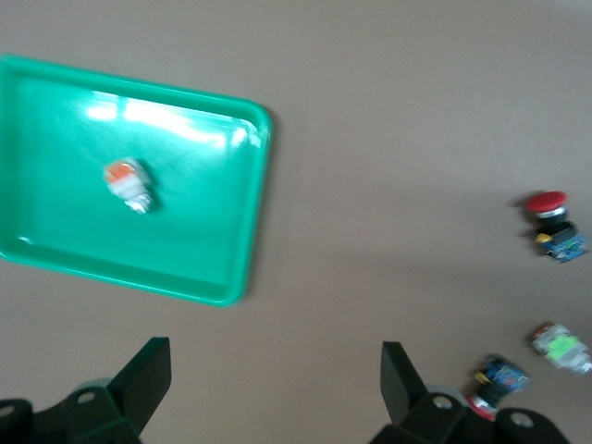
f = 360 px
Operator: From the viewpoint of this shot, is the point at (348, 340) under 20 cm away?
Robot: no
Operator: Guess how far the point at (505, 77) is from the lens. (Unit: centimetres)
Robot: 40.1 cm
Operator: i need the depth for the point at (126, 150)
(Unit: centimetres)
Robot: 44.5 cm
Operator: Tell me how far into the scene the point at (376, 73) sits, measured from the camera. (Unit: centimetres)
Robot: 40.9 cm
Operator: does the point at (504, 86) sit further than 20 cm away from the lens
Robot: yes
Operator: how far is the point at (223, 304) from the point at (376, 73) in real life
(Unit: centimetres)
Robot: 33.2 cm
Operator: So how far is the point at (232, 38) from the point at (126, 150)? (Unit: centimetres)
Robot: 18.8 cm
